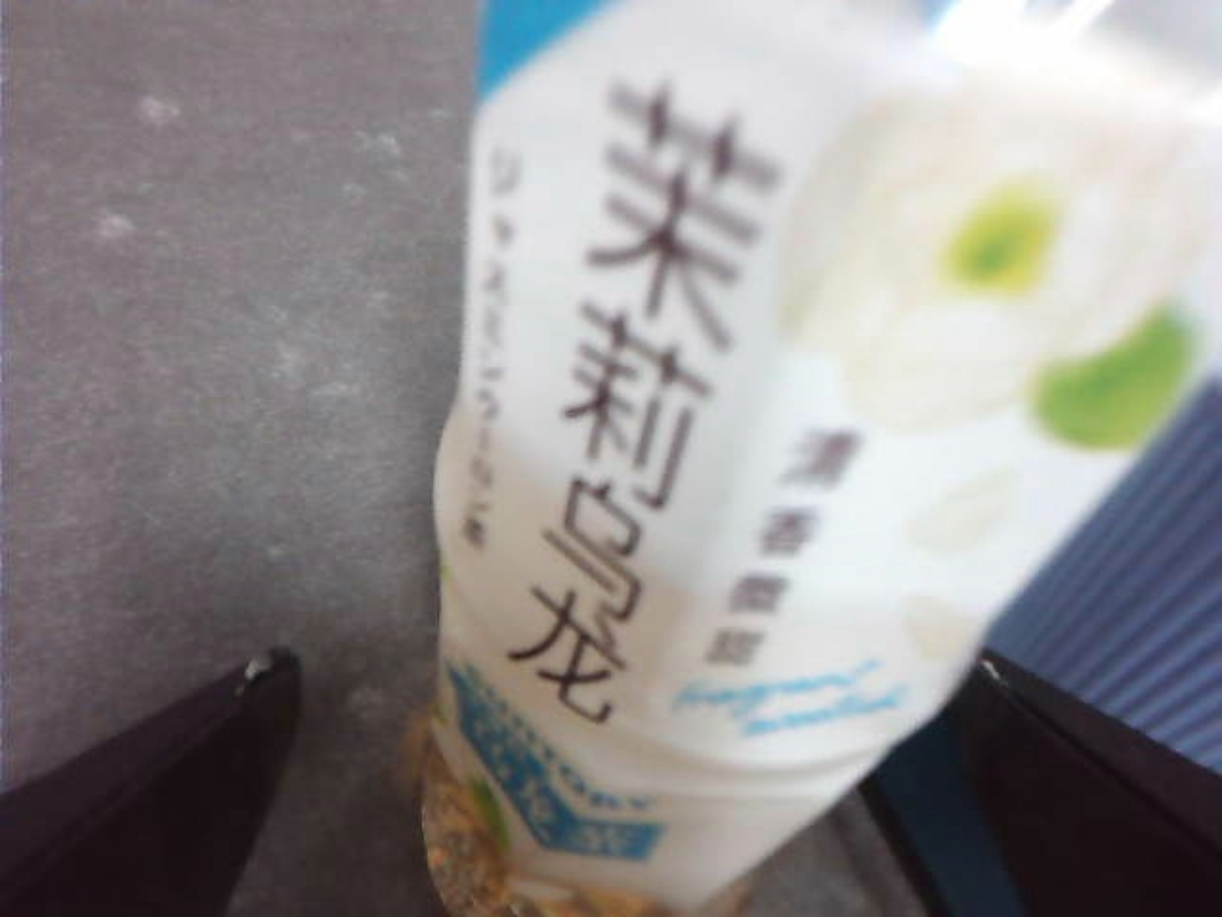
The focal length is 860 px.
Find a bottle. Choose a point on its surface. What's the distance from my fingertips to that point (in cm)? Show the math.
Where the fingertips would meet: pixel (632, 668), depth ~ 12.3 cm
Bottle: pixel (764, 480), depth ~ 5.7 cm
Forward = object depth - fingertip depth = 5.7 - 12.3 = -6.6 cm
Right of the fingertips ~ 0.8 cm
Down from the fingertips ~ -2.8 cm
Distance = sqrt(forward**2 + right**2 + down**2) = sqrt((-6.6)**2 + 0.8**2 + (-2.8)**2) = 7.2 cm
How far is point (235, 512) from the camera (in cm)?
21.0
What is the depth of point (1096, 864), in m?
0.088
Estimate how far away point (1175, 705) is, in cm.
14.6
